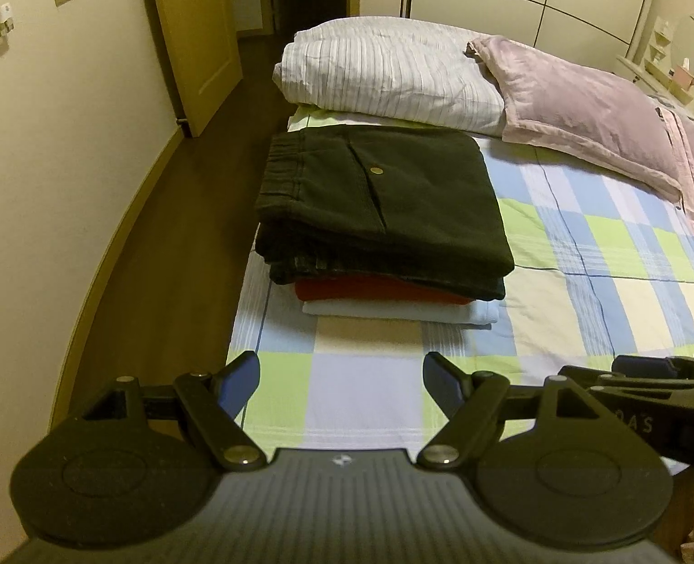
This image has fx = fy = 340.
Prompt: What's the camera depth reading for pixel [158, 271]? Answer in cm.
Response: 117.4 centimetres.

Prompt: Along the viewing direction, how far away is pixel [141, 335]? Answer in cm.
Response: 102.4 centimetres.

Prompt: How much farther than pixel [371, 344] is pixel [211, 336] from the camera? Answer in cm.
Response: 60.6 centimetres.

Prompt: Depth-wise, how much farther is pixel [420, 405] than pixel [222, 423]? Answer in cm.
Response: 32.5 centimetres.

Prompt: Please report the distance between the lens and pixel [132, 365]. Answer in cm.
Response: 96.5 centimetres.

